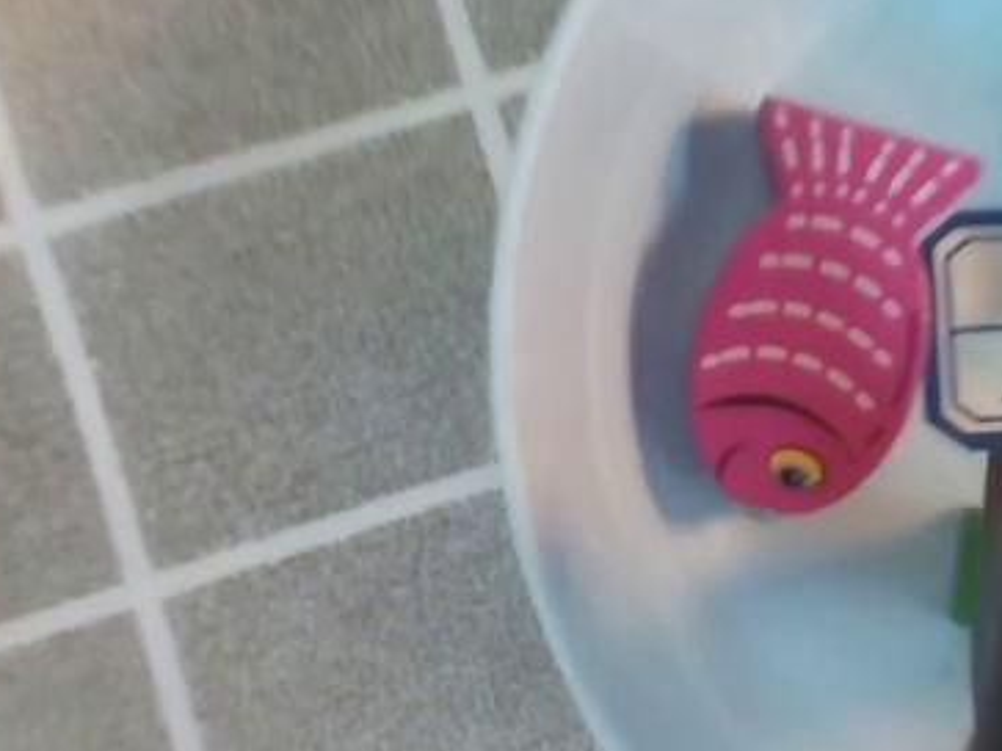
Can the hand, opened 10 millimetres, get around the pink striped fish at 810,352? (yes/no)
No
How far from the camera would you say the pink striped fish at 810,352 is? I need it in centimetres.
16.2 centimetres
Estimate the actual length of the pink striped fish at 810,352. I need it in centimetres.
3.8 centimetres
